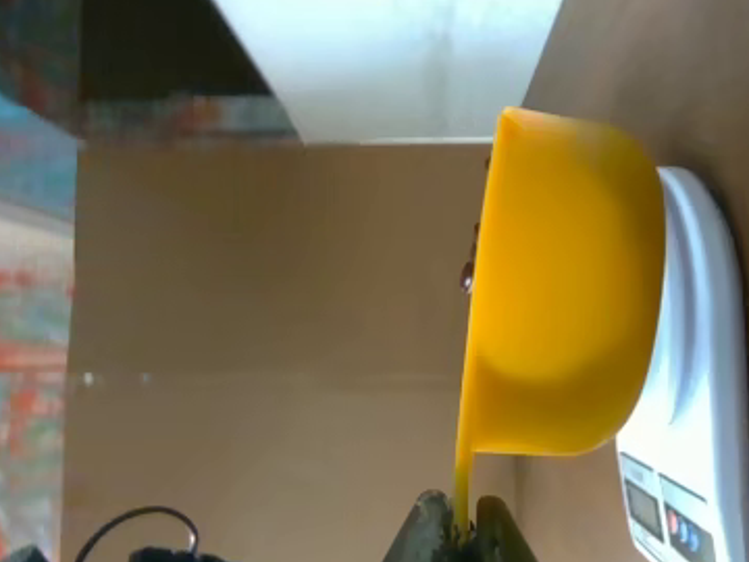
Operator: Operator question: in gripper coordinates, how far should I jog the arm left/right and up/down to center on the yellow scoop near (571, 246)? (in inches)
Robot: 0.6 right and 1.3 up
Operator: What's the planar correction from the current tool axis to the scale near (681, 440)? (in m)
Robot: 0.098 right and 0.130 down
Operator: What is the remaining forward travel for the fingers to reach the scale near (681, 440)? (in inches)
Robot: 7.4
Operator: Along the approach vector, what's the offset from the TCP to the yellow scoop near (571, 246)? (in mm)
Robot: 24
